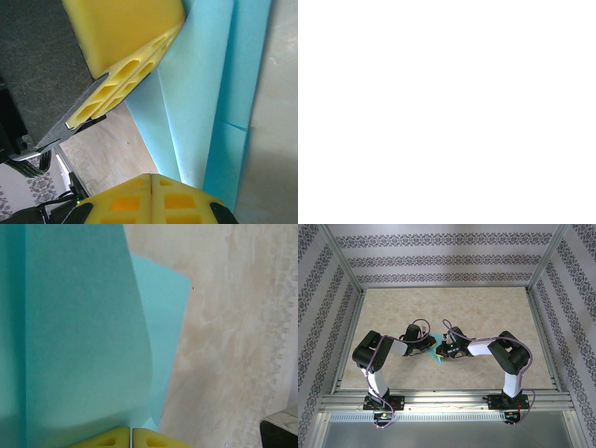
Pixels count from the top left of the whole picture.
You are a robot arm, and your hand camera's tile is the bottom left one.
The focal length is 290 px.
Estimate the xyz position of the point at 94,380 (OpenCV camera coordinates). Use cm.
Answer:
(-1.3, 1.1, 7.2)

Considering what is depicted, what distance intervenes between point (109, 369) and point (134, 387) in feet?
0.038

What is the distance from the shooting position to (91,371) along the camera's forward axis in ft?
0.230

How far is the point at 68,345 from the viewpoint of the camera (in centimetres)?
6.4

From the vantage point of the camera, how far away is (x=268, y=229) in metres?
0.226

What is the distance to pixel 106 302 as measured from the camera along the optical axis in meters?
0.065

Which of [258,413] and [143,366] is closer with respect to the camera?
[143,366]

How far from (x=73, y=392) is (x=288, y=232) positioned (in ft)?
0.969

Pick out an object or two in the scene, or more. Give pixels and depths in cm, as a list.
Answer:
- paper (73, 302): 6.1 cm

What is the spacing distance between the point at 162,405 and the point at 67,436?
6.0 cm

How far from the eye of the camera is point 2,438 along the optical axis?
6.2cm

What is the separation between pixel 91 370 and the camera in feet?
0.230

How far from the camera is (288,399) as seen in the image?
0.606m

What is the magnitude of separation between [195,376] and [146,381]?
0.075m

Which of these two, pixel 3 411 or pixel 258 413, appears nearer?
pixel 3 411

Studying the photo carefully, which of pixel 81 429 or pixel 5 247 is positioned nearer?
pixel 5 247

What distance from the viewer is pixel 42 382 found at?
64mm

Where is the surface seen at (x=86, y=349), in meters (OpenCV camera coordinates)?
(-0.015, 0.003, 0.067)
